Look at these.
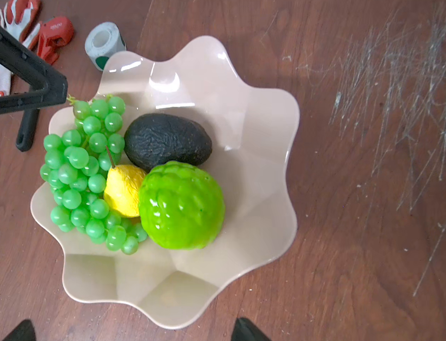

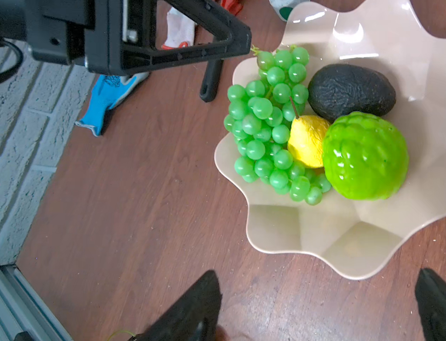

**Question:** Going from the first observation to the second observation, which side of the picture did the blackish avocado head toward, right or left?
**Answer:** right

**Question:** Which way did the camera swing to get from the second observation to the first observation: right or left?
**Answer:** right

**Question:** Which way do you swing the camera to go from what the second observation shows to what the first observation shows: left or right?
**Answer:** right

